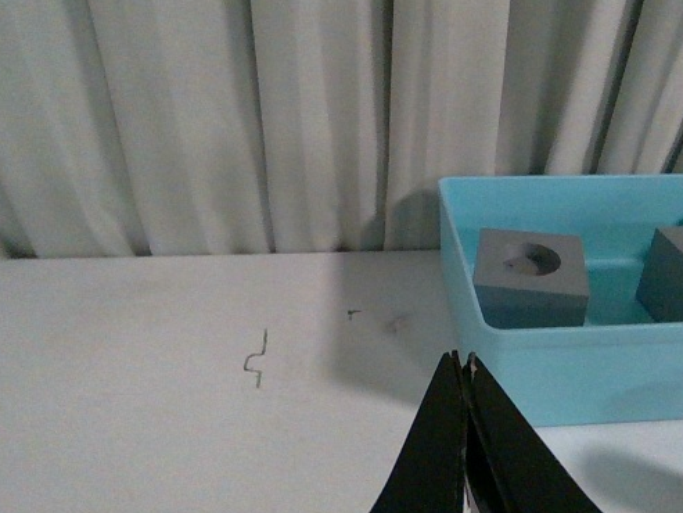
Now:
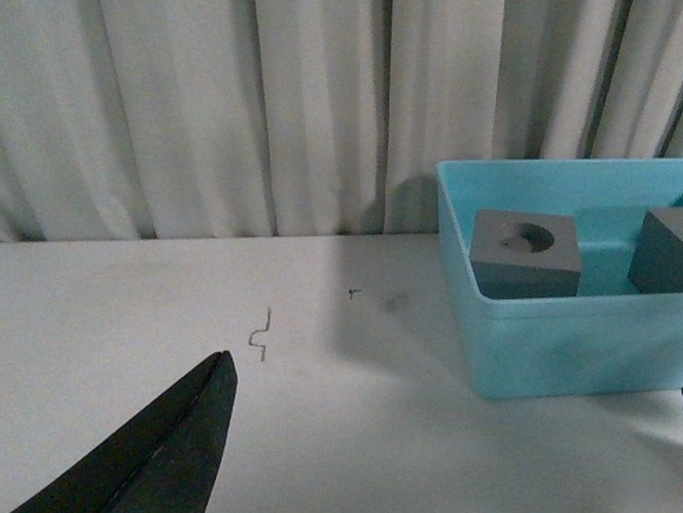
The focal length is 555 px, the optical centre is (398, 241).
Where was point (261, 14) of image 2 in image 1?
[256, 25]
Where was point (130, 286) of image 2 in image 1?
[122, 305]
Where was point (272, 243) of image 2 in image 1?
[269, 260]
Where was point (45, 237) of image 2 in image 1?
[35, 254]
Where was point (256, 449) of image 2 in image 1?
[250, 484]
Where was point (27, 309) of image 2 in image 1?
[14, 330]
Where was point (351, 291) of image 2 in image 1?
[350, 312]
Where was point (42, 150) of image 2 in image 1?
[31, 164]
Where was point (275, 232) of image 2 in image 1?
[272, 248]
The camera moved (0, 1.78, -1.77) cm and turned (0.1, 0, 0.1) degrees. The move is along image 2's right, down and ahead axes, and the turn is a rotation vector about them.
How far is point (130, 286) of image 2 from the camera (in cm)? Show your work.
Same point in image 1: (122, 305)
Lens distortion: small
Corrected for the turn = (122, 305) rotated by (-0.1, 0, -0.1) degrees = (122, 306)
Parallax in y = 306 - 286 = 20 px
Pixels from centre = 306 - 241 = 65 px
Depth = (focal length · move down - pixels from centre · move ahead) / parallax = (555 · 1.78 - 65 · (-1.77)) / 20 = (987.9 - (-115.05)) / 20 = 1102.95 / 20 = 55.1 cm
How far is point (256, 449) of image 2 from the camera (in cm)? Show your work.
Same point in image 1: (250, 484)
Lens distortion: small
Corrected for the turn = (250, 484) rotated by (-0.1, 0, -0.1) degrees = (250, 485)
Parallax in y = 485 - 449 = 36 px
Pixels from centre = 485 - 241 = 244 px
Depth = (focal length · move down - pixels from centre · move ahead) / parallax = (555 · 1.78 - 244 · (-1.77)) / 36 = (987.9 - (-431.88)) / 36 = 1419.78 / 36 = 39.4 cm
